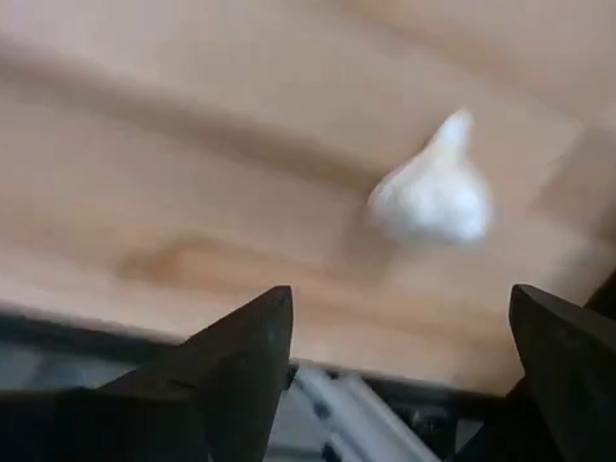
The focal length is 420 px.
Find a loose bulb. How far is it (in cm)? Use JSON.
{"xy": [433, 193], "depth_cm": 11.4}
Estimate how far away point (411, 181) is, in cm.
11.7
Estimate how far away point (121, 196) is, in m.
0.13
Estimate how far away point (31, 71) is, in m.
0.10
